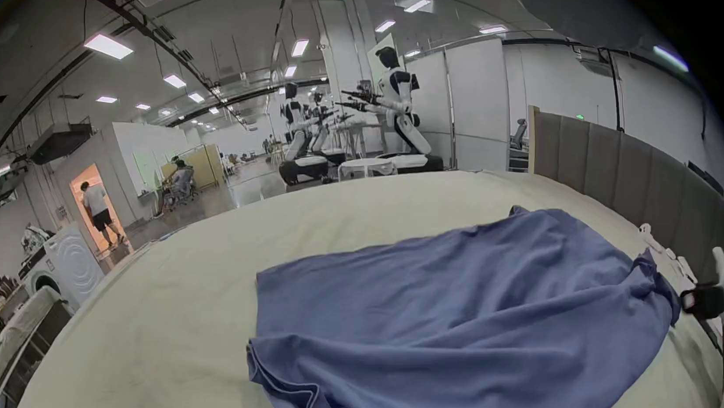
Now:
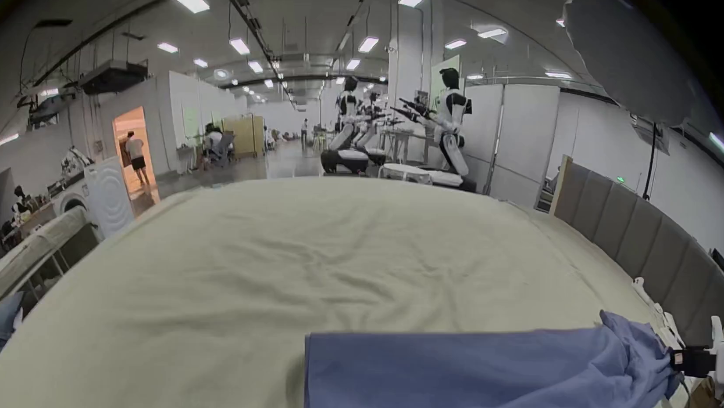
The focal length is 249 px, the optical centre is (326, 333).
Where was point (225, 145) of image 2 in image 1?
[187, 181]
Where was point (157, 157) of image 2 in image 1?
[121, 209]
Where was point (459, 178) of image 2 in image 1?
[423, 157]
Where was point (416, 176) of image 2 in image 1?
[378, 167]
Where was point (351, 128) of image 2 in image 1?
[302, 134]
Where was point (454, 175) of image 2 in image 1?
[417, 155]
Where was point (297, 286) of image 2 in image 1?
[231, 406]
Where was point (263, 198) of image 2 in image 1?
[205, 244]
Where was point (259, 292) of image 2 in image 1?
out of view
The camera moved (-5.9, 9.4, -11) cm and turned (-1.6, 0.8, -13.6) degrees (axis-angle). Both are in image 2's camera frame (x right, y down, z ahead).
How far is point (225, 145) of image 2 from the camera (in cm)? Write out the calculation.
Same point in image 1: (187, 181)
Lens distortion: too large to triangulate
Depth ~ 498.3 cm
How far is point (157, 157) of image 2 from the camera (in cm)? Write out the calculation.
Same point in image 1: (121, 209)
Lens distortion: too large to triangulate
Depth ~ 456.7 cm
